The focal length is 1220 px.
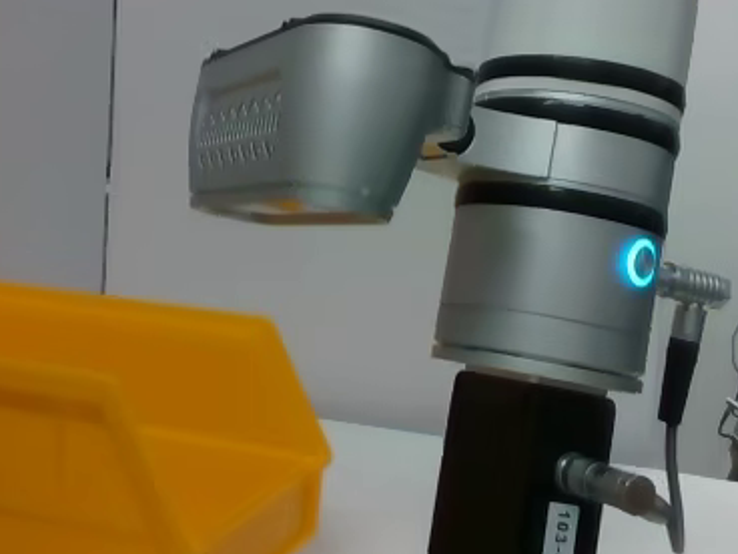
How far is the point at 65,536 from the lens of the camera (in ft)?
1.510

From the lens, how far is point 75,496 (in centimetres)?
45.4

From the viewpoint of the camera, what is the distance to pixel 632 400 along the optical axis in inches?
32.53

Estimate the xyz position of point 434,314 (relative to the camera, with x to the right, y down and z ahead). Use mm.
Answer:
(45, 26, 849)

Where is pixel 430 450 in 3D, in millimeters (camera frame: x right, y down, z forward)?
(39, 111, 790)

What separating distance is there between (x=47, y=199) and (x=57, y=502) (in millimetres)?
394

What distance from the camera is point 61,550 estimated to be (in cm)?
46.3

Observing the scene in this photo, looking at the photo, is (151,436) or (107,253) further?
(107,253)

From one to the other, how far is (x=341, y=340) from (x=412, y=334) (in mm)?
51

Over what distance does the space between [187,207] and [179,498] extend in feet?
1.127

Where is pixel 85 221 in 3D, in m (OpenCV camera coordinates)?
(-0.202, -0.039, 0.863)

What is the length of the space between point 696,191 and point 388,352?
181.5 centimetres

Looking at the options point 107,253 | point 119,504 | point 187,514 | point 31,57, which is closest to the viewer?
point 119,504

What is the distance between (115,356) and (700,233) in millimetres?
2121

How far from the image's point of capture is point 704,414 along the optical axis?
2558 mm

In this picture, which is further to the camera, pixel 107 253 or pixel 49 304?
pixel 107 253

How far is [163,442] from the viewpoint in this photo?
581 millimetres

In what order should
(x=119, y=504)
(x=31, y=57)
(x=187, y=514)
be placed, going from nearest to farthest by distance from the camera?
1. (x=119, y=504)
2. (x=187, y=514)
3. (x=31, y=57)

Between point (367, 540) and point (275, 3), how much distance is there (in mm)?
393

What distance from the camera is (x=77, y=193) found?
85.0cm

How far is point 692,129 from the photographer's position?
8.263ft

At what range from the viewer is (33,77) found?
784mm
